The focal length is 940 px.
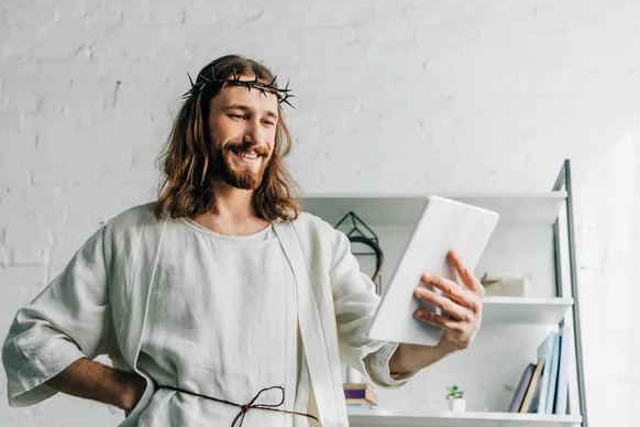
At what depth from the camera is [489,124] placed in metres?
3.16

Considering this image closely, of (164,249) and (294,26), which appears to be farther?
(294,26)

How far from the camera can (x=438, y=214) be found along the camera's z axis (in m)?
1.58

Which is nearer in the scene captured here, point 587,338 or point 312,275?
point 312,275

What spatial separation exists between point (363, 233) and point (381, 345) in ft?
4.12

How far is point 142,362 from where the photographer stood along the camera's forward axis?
1.79 m

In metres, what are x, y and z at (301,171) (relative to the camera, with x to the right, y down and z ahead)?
(-0.06, -0.14, 3.15)

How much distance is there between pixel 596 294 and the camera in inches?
119

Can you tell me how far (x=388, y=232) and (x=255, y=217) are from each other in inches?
47.1

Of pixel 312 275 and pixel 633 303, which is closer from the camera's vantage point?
pixel 312 275

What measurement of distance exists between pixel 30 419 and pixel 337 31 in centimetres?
166

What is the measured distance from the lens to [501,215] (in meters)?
2.98

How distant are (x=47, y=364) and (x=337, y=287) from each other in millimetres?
588

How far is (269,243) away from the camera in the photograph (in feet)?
6.21

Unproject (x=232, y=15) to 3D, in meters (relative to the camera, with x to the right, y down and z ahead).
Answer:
(-0.31, -0.71, 3.35)

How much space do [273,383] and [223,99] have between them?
599 mm

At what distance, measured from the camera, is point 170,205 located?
75.5 inches

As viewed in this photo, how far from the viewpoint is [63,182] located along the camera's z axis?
3237mm

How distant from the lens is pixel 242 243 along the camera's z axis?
1879 mm

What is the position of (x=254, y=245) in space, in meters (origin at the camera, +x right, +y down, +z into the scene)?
(-0.13, 0.06, 1.88)

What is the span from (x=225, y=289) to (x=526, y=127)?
5.44ft
